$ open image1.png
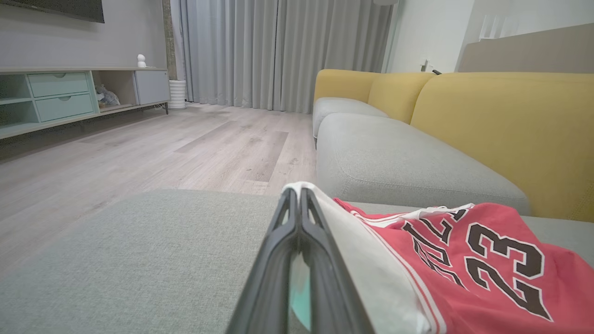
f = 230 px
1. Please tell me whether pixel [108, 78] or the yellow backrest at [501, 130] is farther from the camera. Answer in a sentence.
For pixel [108, 78] versus the yellow backrest at [501, 130], the deeper object is pixel [108, 78].
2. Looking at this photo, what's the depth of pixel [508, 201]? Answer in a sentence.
The estimated depth of pixel [508, 201] from the camera is 58.3 centimeters.
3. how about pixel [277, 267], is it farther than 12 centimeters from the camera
No
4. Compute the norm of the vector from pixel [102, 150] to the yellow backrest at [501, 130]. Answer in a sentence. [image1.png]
The distance from pixel [102, 150] to the yellow backrest at [501, 130] is 214.2 centimeters.
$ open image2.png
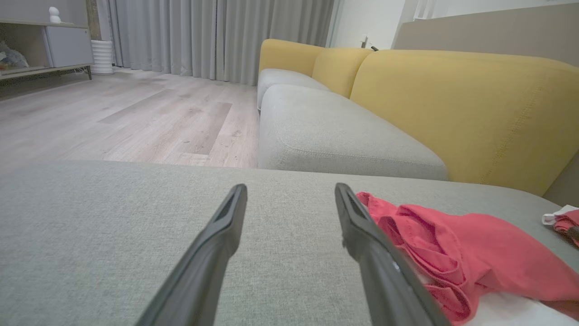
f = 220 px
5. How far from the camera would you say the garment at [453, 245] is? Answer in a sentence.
Looking through the camera, the garment at [453, 245] is about 17.2 centimeters away.
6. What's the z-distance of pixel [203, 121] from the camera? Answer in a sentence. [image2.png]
The estimated depth of pixel [203, 121] from the camera is 162.0 centimeters.
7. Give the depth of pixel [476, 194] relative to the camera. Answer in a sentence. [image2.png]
The camera sees pixel [476, 194] at a depth of 41.1 centimeters.
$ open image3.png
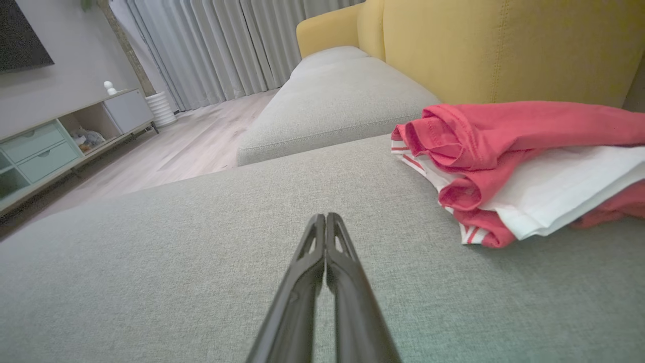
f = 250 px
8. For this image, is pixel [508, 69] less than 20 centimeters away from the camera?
No
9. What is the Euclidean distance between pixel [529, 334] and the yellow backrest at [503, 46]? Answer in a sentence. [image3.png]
Pixel [529, 334] and the yellow backrest at [503, 46] are 51.5 centimeters apart.
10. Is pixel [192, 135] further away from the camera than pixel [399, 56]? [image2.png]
Yes
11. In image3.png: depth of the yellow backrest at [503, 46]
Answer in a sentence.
From the lens, the yellow backrest at [503, 46] is about 43.5 centimeters away.
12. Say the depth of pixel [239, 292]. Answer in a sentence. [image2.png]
Pixel [239, 292] sits 16.7 centimeters from the camera.
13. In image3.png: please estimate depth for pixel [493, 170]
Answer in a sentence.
The distance between the lens and pixel [493, 170] is 17.2 centimeters.
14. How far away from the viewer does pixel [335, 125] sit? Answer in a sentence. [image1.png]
The range from the camera to pixel [335, 125] is 116.9 centimeters.
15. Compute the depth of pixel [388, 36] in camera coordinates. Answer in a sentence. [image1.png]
The distance between the lens and pixel [388, 36] is 313.6 centimeters.
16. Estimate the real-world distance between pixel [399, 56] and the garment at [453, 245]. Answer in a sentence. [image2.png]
The real-world distance between pixel [399, 56] and the garment at [453, 245] is approximately 121.9 centimeters.
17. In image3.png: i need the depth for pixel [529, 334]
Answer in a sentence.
The estimated depth of pixel [529, 334] from the camera is 13.1 centimeters.
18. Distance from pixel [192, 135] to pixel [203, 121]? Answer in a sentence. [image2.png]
The distance separating pixel [203, 121] and pixel [192, 135] is roughly 29.8 centimeters.
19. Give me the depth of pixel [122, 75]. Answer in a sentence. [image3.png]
Pixel [122, 75] sits 272.3 centimeters from the camera.
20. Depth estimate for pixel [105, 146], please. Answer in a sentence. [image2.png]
Relative to the camera, pixel [105, 146] sits at a depth of 106.9 centimeters.
